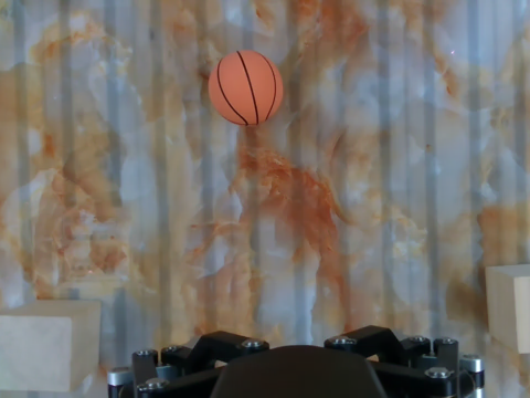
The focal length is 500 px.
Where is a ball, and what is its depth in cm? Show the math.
Location: (245, 84)
Edges: (220, 61), (273, 114)
Apparent size = √((273 − 220)² + (114 − 61)²) = 75 px
Physical size ≈ 5.8 cm
Depth = focal length × physical size / apparent size = 500 × 5.8 / 75 = 38.7 cm
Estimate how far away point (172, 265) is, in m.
0.45
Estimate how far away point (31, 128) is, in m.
0.44
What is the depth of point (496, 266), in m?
0.44
